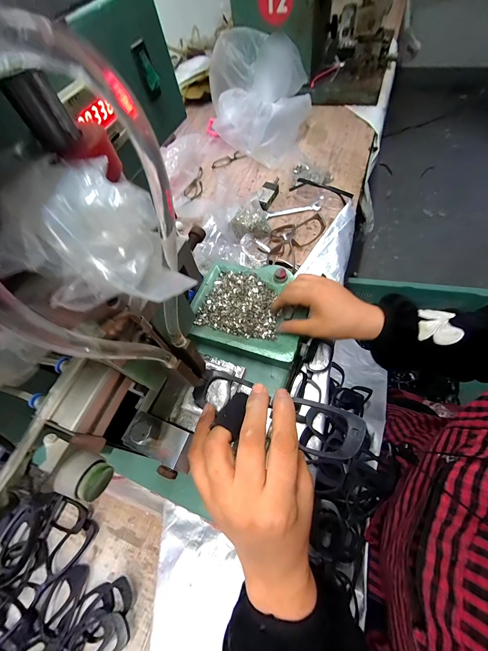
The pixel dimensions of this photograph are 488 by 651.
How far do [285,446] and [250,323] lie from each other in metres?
0.255

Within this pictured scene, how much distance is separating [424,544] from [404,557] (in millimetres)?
28

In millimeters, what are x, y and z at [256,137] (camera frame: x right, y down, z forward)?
(54, -763, 1076)

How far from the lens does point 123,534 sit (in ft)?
1.251

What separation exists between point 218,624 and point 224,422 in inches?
11.47

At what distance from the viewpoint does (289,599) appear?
0.655 feet

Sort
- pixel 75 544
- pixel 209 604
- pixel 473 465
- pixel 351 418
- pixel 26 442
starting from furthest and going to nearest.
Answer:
pixel 75 544, pixel 209 604, pixel 473 465, pixel 351 418, pixel 26 442

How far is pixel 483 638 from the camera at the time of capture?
6.48 inches

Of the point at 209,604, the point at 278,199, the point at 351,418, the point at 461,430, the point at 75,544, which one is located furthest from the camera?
the point at 278,199

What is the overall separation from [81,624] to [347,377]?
24.77 inches

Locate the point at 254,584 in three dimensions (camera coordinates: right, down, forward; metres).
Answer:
(0.008, 0.203, 0.207)

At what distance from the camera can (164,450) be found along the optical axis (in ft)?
0.762

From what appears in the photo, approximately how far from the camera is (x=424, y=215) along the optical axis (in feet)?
6.924

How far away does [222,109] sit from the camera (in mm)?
1017

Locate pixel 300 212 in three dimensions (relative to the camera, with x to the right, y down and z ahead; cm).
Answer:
(15.2, -30.5, 71.2)

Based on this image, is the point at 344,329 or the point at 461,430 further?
the point at 344,329

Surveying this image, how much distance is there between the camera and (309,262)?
546 mm

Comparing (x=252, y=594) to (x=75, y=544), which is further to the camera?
(x=75, y=544)

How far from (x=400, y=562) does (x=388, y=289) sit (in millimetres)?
1149

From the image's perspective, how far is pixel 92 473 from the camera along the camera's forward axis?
14.4 centimetres

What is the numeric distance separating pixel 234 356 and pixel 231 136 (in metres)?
0.933

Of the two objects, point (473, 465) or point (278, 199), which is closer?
point (473, 465)

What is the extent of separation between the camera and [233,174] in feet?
2.941
